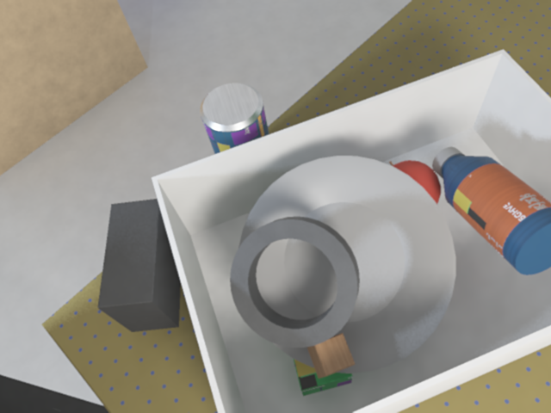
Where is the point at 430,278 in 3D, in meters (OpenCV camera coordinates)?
(0.140, 0.064, 0.411)

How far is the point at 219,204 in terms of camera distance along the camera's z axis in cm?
50.8

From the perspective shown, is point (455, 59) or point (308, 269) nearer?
point (308, 269)

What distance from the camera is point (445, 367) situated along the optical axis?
0.433m

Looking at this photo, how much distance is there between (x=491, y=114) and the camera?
20.63 inches

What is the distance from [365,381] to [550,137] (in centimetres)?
29.8

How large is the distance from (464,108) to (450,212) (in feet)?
0.400

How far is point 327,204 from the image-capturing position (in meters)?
0.442

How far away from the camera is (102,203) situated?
1639 millimetres

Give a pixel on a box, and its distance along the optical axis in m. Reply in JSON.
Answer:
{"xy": [139, 269], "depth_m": 0.432}

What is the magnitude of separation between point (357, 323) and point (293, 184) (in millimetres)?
142

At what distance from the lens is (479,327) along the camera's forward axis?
448 millimetres

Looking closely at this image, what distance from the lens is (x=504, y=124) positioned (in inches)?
19.96

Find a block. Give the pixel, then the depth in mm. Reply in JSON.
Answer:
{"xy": [331, 356], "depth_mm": 382}

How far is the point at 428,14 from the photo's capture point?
0.687 meters

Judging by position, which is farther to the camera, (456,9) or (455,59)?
(456,9)

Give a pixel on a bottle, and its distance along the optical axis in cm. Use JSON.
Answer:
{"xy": [506, 211], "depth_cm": 35.5}

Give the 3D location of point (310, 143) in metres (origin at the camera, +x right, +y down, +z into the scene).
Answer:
(0.036, -0.066, 0.476)

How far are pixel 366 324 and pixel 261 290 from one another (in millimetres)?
102
